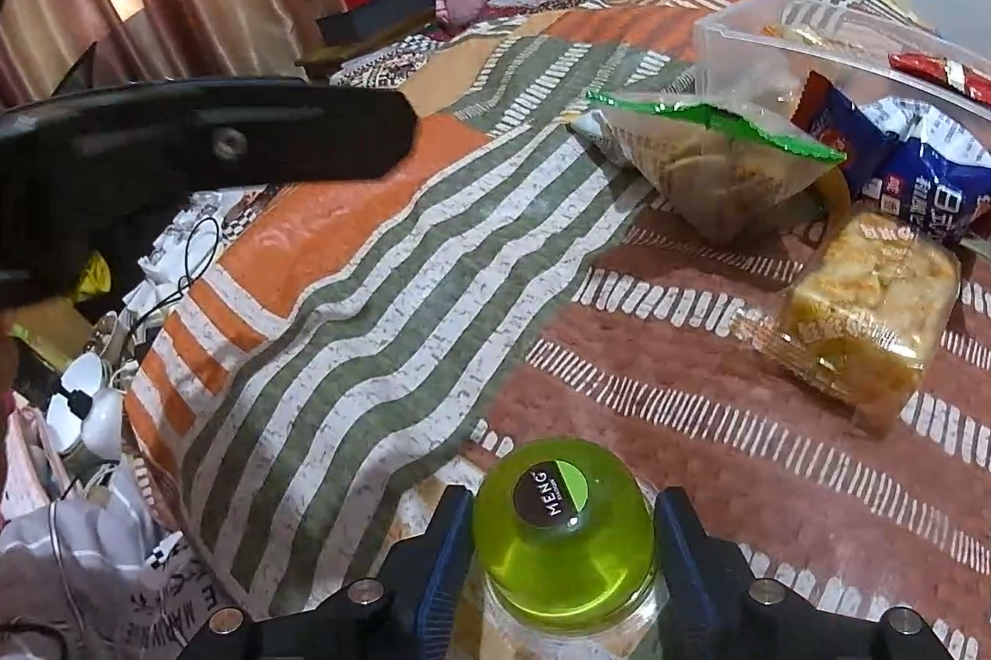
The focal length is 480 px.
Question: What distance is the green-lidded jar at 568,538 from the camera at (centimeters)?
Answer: 9.5 centimeters

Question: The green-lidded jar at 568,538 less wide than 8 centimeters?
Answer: Yes

